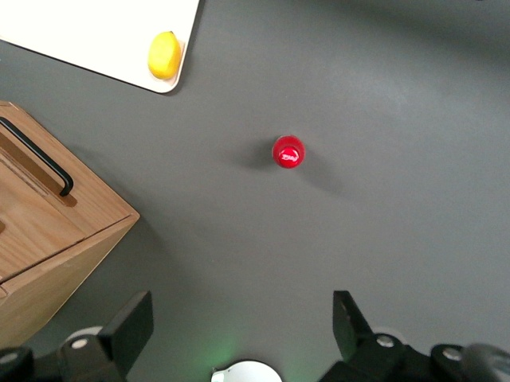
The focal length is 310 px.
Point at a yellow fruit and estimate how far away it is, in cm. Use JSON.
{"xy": [165, 48], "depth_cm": 52.8}
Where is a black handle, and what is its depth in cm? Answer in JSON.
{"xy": [68, 181], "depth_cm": 49.8}
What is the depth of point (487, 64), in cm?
54.1
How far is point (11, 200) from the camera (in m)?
0.421
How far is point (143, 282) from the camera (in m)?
0.677
